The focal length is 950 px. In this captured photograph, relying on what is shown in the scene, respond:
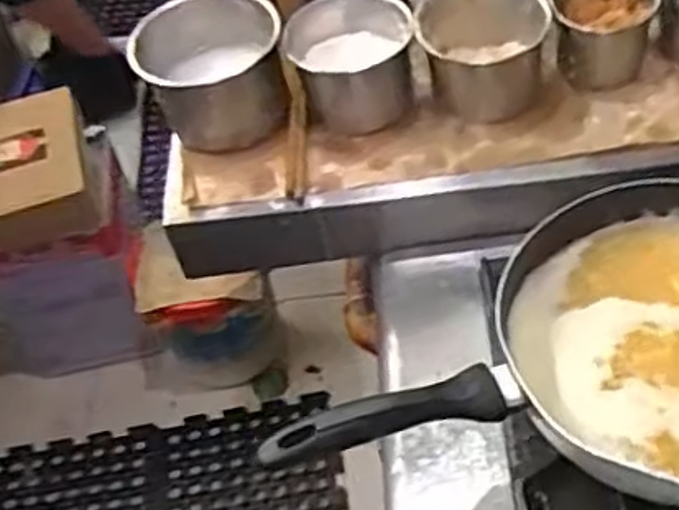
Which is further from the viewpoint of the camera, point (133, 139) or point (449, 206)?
point (133, 139)

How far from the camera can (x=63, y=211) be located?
1455mm

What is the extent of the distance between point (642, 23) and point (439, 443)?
43.2 centimetres

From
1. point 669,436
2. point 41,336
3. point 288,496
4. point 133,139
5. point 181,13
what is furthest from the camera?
point 133,139

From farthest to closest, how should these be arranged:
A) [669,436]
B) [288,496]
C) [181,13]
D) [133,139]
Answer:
1. [133,139]
2. [288,496]
3. [181,13]
4. [669,436]

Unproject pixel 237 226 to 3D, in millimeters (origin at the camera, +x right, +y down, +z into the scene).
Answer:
(-93, -27, 884)

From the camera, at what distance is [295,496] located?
1.53m

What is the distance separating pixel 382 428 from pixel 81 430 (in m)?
1.17

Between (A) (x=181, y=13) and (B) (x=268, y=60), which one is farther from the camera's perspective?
(A) (x=181, y=13)

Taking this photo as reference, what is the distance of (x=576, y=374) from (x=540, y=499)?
0.324 feet

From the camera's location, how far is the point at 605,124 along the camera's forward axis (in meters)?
0.86

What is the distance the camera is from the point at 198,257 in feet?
3.00

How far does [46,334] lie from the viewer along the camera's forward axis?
168.8 centimetres

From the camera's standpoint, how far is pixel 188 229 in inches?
34.96

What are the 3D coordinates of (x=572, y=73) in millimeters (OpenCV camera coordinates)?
(231, -180, 918)

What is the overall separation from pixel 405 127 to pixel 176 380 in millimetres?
954

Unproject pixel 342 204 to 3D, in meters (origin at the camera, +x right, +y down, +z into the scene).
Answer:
(0.003, -0.046, 0.864)

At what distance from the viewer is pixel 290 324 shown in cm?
174.1

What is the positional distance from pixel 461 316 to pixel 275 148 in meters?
0.24

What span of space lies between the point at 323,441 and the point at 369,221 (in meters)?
0.29

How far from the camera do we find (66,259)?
1.58 metres

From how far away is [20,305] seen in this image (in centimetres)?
164.4

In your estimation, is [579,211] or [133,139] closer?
[579,211]
